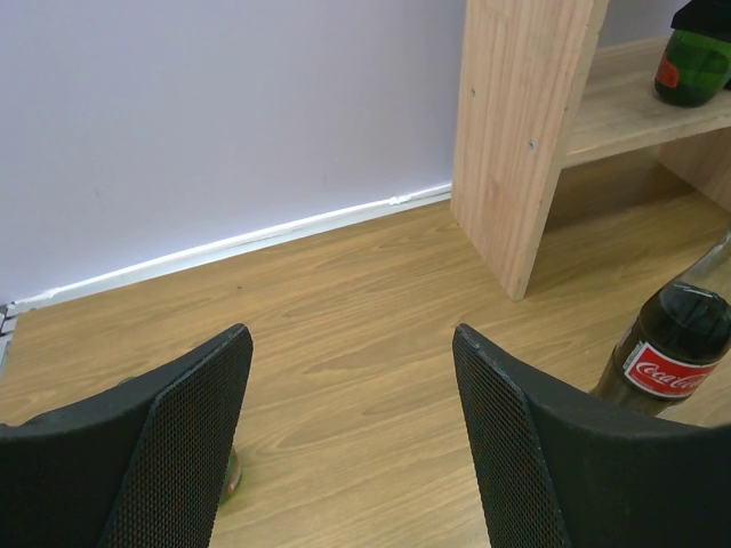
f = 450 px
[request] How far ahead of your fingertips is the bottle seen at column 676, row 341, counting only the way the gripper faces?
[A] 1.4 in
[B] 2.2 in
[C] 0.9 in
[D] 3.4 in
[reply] D
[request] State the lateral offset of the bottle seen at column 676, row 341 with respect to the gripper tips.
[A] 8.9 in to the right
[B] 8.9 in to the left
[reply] A
